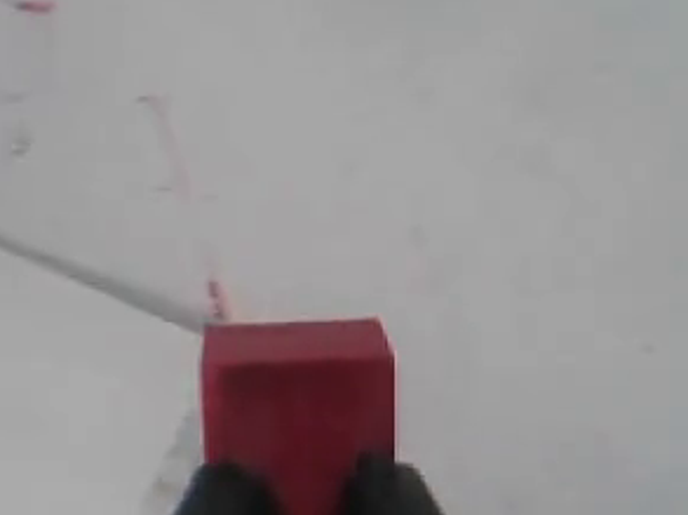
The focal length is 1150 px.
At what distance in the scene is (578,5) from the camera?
222 millimetres

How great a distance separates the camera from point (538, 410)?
0.222 m

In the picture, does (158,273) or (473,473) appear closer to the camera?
(158,273)

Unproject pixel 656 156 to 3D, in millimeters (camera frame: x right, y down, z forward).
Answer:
(61, -20, 230)

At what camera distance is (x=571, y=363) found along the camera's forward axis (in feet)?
0.736

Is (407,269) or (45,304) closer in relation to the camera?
(45,304)

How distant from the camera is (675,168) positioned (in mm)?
232

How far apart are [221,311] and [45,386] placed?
32 mm

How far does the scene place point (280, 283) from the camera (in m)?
0.201

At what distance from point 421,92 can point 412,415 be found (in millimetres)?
59

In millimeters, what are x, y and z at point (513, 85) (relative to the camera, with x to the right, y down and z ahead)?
(31, -32, 217)

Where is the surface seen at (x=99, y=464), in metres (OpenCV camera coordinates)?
(-0.040, 0.034, 0.190)

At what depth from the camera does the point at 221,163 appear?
196 millimetres

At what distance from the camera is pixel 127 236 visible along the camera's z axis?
0.626ft

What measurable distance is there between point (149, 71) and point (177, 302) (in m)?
0.039

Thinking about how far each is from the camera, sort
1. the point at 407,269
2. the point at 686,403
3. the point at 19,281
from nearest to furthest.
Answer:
the point at 19,281 < the point at 407,269 < the point at 686,403

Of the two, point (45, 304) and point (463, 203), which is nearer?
point (45, 304)

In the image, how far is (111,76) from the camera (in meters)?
0.189

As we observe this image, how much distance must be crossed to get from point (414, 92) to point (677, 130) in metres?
0.057

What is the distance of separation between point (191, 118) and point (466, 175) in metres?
0.053

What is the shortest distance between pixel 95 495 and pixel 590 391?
0.096m

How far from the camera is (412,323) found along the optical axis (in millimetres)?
212

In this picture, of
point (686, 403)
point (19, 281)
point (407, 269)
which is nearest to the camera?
point (19, 281)
